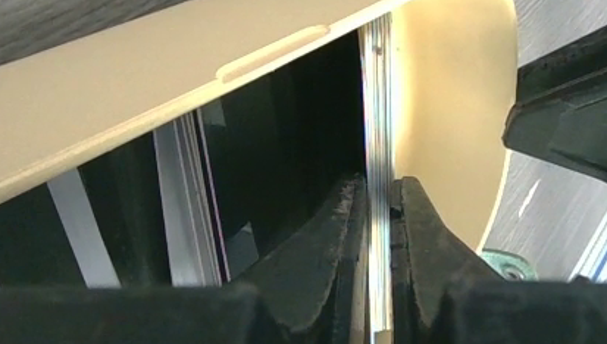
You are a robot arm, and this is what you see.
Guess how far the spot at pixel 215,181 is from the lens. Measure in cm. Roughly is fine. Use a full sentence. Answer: The spot at pixel 215,181 is at a depth of 16 centimetres.
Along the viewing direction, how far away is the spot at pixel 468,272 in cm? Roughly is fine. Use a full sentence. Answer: Along the camera's viewing axis, the spot at pixel 468,272 is 9 centimetres out.
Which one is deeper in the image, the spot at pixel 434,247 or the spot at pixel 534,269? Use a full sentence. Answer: Out of the spot at pixel 534,269 and the spot at pixel 434,247, the one further from the camera is the spot at pixel 534,269.
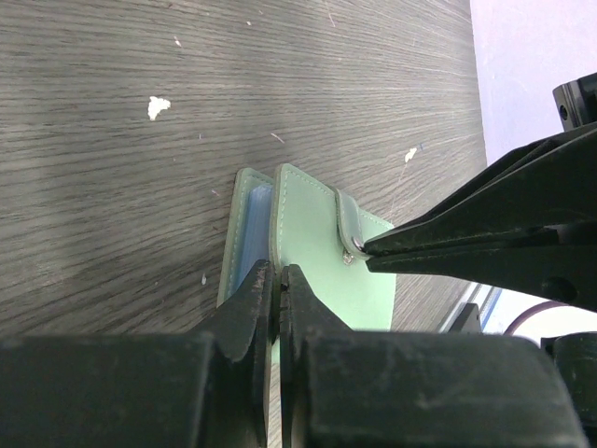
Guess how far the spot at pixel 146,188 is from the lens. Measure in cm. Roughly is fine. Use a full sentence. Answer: The spot at pixel 146,188 is at a depth of 13 centimetres.
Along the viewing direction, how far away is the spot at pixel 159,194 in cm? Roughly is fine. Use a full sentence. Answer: Along the camera's viewing axis, the spot at pixel 159,194 is 13 centimetres out.
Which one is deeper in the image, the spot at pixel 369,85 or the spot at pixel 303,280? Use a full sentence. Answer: Out of the spot at pixel 303,280 and the spot at pixel 369,85, the one further from the camera is the spot at pixel 369,85.
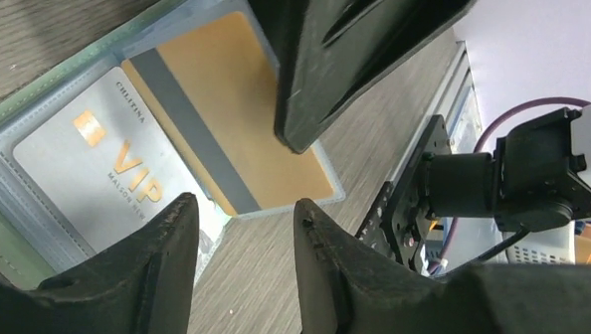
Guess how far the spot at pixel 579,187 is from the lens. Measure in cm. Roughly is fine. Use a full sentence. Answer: The spot at pixel 579,187 is at a depth of 34 centimetres.
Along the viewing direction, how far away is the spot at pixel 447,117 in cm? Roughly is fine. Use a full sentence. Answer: Along the camera's viewing axis, the spot at pixel 447,117 is 56 centimetres out.
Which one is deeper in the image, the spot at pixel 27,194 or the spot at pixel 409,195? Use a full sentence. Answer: Out of the spot at pixel 409,195 and the spot at pixel 27,194, the one further from the camera is the spot at pixel 409,195.
